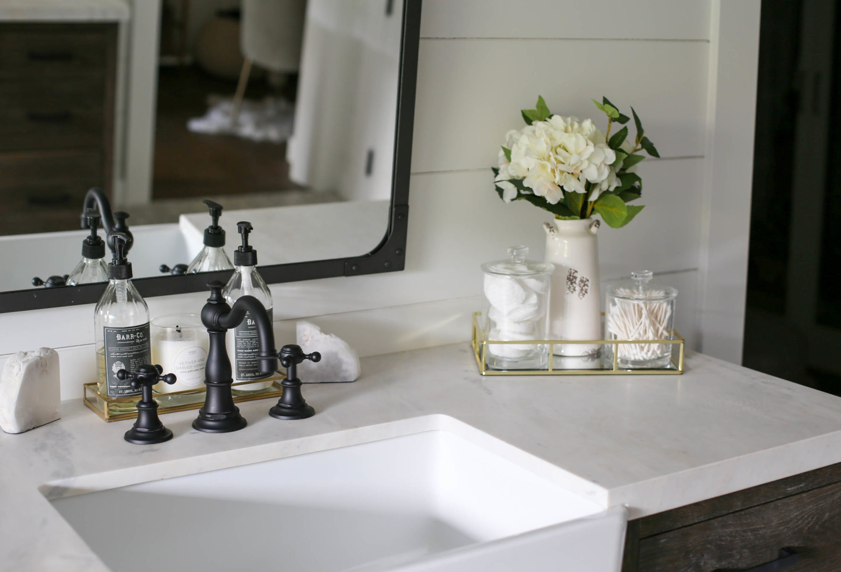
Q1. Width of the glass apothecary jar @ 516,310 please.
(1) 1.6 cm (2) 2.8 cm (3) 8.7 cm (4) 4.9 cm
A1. 3

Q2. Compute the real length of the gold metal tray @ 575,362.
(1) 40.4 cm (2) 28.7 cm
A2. 2

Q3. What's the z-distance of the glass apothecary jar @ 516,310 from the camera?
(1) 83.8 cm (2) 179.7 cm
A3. 2

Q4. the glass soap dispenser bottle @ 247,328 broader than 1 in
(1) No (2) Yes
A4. 2

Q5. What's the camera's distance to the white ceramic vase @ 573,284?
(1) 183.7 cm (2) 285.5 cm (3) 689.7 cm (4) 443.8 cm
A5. 1

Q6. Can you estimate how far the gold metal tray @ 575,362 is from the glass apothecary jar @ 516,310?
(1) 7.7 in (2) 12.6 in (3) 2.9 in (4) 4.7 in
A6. 4

